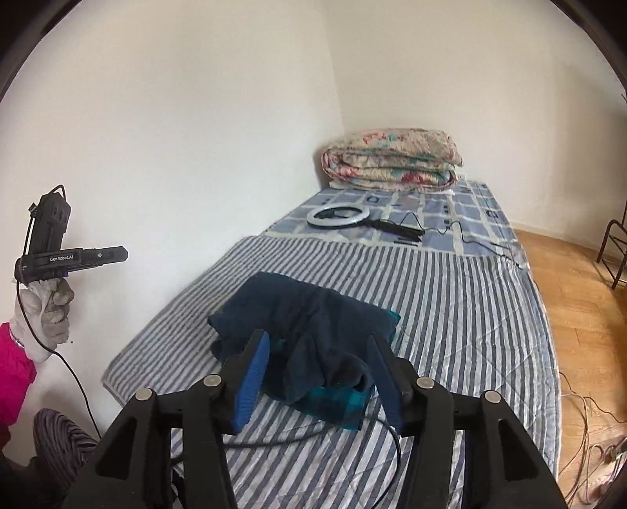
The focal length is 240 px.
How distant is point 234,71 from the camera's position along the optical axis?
69.0 centimetres

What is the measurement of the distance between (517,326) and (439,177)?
91.8 cm

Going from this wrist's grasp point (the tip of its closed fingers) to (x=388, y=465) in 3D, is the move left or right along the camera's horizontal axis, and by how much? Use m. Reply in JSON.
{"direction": "right", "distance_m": 0.107}

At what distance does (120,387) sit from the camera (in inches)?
16.06

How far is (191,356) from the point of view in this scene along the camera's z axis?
48.9cm

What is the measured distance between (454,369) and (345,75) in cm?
179.3

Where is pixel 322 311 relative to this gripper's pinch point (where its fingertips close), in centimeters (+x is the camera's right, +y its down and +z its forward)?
(1.3, 3.2, 26.1)

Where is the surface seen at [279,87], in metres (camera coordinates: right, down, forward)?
(-0.161, -0.877, 0.933)

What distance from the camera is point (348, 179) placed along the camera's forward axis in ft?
4.130

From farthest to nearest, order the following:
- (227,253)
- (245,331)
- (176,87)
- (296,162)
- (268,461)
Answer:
(296,162) > (227,253) > (176,87) > (245,331) > (268,461)

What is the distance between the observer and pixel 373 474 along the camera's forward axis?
0.245 m

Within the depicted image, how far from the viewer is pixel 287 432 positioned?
31.8 centimetres

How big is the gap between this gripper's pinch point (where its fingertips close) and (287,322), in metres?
0.268

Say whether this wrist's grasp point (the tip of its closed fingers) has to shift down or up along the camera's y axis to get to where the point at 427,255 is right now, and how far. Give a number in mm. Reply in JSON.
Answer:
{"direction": "up", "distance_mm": 75}

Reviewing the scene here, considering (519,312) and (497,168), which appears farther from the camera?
(497,168)

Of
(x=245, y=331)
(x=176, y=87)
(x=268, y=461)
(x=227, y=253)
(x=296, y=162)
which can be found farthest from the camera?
(x=296, y=162)

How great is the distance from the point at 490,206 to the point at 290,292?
1.121 metres

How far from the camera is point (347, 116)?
1.481m

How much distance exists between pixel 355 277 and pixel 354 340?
1.038 feet

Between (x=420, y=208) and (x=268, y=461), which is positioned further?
(x=420, y=208)

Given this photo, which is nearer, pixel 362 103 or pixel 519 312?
pixel 519 312

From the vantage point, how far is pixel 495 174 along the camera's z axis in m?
1.291

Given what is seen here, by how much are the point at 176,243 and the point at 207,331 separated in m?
0.341

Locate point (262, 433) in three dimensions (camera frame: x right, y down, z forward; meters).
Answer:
(-0.081, 0.263, 0.319)

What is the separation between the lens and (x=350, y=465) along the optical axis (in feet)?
0.859

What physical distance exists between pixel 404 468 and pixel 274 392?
0.771 ft

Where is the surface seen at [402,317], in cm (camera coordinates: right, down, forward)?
(19.3, 10.5, 49.7)
